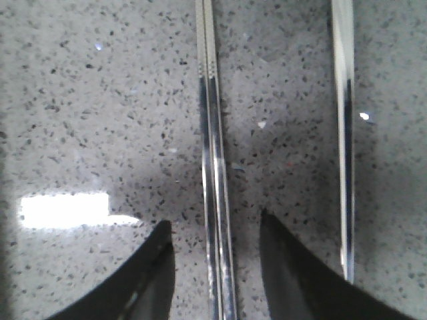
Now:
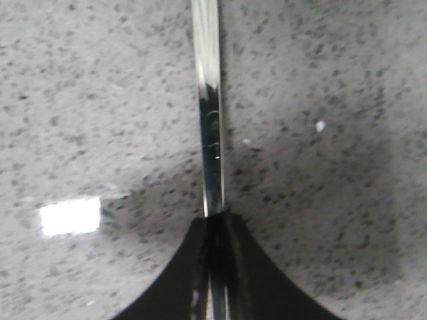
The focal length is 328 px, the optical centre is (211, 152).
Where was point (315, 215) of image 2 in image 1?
[413, 181]
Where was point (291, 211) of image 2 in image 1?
[394, 177]
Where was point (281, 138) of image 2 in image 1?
[393, 115]
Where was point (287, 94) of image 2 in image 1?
[403, 79]
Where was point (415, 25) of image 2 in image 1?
out of view
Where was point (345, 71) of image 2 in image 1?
out of view
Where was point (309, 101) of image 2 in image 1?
[419, 86]
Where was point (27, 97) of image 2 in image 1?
[187, 62]
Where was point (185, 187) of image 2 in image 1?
[309, 149]
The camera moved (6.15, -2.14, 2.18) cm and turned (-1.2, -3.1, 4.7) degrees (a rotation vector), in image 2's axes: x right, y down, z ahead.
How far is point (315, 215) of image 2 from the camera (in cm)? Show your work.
In image 1: (413, 181)
Lens distortion: small
Without the rotation = (413, 181) rotated by (1.2, 3.1, -4.7) degrees = (440, 157)
Disparity in x = 440 - 315 = 125 px
Pixels from centre = 440 - 211 = 229 px
Depth = (focal length * move right - pixels from centre * move ahead) / disparity = (328 * 6.15 - 229 * 2.18) / 125 = (2017.2 - 499.22) / 125 = 1517.98 / 125 = 12.1 cm
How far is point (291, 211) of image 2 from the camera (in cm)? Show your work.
In image 1: (394, 177)
Lens distortion: small
Without the rotation = (394, 177) rotated by (1.2, 3.1, -4.7) degrees = (419, 155)
Disparity in x = 419 - 291 = 128 px
Pixels from centre = 419 - 211 = 208 px
Depth = (focal length * move right - pixels from centre * move ahead) / disparity = (328 * 6.15 - 208 * 2.18) / 128 = (2017.2 - 453.44) / 128 = 1563.76 / 128 = 12.2 cm
